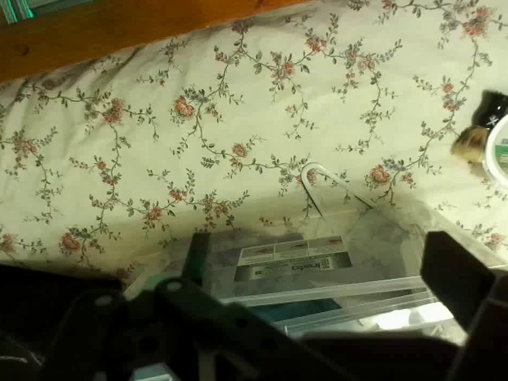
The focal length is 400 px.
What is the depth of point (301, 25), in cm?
57.8
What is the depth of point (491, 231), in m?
0.647
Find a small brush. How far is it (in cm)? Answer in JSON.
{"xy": [470, 144], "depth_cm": 59.1}
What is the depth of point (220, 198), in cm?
67.7
